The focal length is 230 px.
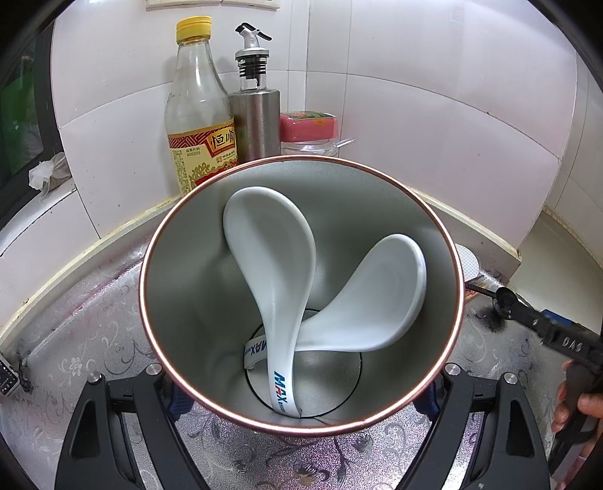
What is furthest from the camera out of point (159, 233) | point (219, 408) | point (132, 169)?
point (132, 169)

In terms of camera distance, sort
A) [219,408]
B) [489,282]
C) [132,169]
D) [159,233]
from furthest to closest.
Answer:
[489,282], [132,169], [159,233], [219,408]

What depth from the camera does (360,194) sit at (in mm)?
86

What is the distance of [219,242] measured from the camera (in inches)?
3.74

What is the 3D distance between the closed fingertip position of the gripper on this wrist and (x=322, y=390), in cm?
6.4

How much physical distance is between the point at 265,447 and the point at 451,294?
152mm

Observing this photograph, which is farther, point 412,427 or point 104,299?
point 104,299

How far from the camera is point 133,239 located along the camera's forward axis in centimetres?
21.5

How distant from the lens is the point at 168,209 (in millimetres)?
233

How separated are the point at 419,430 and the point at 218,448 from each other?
0.492 feet

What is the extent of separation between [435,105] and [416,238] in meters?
0.236

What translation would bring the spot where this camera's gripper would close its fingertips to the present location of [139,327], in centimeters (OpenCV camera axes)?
(-15.2, 3.0, 4.4)

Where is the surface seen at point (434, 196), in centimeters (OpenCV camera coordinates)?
(17.7, -8.2, 26.2)

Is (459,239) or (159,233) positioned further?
(459,239)

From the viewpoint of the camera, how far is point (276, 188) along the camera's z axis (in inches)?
3.46

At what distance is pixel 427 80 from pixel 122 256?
0.409 meters

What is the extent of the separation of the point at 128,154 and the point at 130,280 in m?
0.137

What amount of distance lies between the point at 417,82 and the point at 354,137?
127 millimetres

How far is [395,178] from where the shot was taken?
28.9cm

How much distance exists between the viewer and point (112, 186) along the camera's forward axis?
17.3 centimetres

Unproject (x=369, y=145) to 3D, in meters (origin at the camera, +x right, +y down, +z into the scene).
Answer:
(0.096, -0.158, 0.287)

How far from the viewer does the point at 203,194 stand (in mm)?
79

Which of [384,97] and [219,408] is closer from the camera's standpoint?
[219,408]

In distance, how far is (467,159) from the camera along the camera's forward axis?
203mm

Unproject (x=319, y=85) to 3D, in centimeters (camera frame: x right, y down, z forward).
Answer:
(2.8, -25.9, 27.5)

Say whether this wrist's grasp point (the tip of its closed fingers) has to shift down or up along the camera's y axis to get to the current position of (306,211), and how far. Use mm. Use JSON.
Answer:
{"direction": "up", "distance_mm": 54}

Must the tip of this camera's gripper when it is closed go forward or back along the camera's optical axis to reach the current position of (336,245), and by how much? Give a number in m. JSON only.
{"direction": "back", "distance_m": 0.024}
